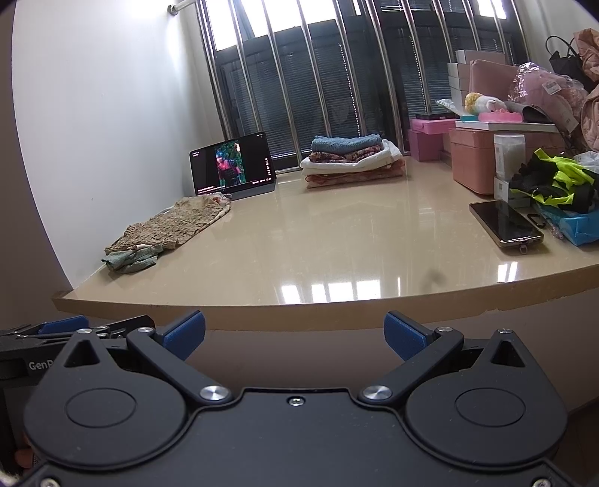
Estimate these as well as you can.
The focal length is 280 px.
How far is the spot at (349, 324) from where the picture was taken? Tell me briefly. The spot at (349, 324) sits 0.295 metres from the camera.
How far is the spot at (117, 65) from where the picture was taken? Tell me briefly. The spot at (117, 65) sits 0.588 metres from the camera.
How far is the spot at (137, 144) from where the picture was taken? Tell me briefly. The spot at (137, 144) sits 0.718 metres from the camera.
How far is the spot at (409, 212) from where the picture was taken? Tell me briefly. The spot at (409, 212) sits 0.470 metres from the camera.
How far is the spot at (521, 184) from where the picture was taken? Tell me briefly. The spot at (521, 184) sits 0.333 metres from the camera.
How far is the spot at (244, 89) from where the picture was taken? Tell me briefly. The spot at (244, 89) sits 1.002 metres from the camera.
